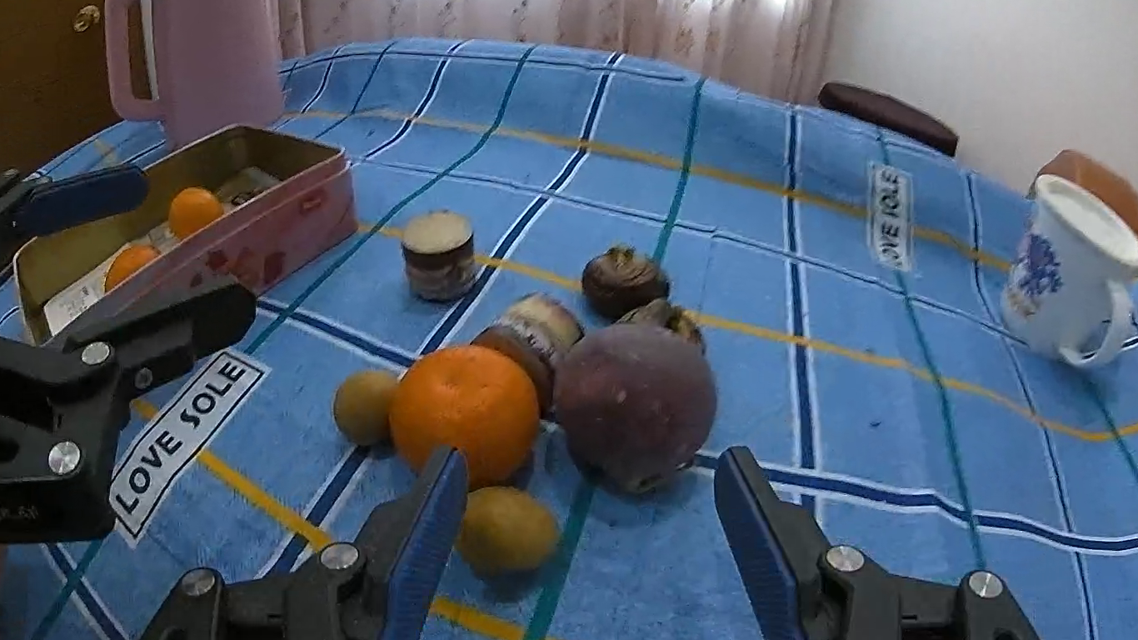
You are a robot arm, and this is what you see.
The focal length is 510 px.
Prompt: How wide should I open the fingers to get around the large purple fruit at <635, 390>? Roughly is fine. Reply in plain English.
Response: Maybe 5 cm.

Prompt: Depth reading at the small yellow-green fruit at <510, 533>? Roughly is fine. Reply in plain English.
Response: Roughly 13 cm.

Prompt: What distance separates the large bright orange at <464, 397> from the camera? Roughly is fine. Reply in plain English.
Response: Estimated at 14 cm.

